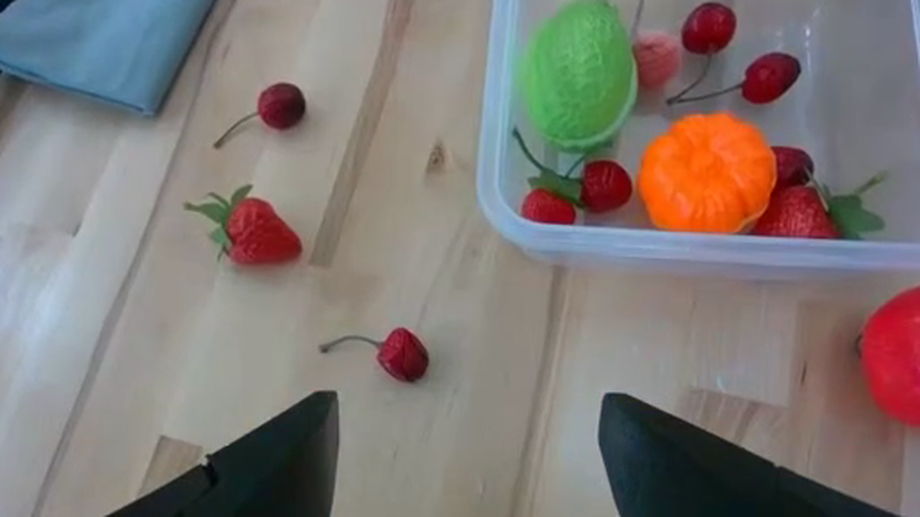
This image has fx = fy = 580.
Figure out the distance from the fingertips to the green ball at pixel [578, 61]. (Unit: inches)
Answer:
About 7.5 in.
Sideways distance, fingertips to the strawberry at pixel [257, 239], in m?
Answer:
0.085 m left.
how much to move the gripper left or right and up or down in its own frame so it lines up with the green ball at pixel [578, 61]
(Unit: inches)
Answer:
2.2 in right, then 2.9 in up.
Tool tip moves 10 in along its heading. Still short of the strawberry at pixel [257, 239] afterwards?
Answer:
Nope.
